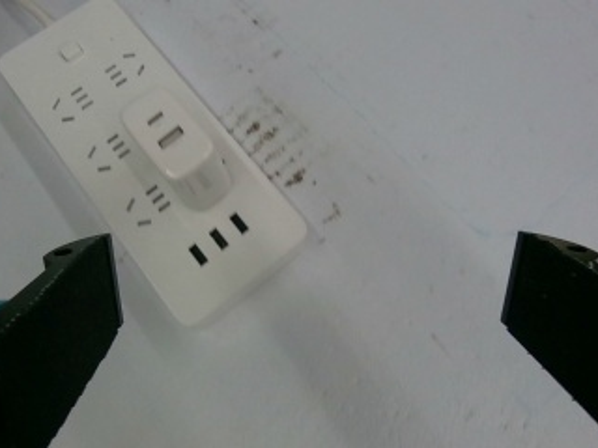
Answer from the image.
> Give me the depth of the spot at pixel (90, 387). Measure in millimetres.
The depth is 219 mm.
> In terms of distance to the camera, which is greater: the spot at pixel (488, 290) or the spot at pixel (174, 273)?
My answer is the spot at pixel (488, 290).
> Which is the far one, the spot at pixel (141, 344) or the spot at pixel (355, 180)?
It would be the spot at pixel (355, 180).
> What depth does the camera see the spot at pixel (475, 284) at, in millimetres?
The camera is 248 mm from the spot at pixel (475, 284).
> How far does the spot at pixel (488, 290) sit from the spot at pixel (174, 273), in millimetres?
That's roughly 181 mm.
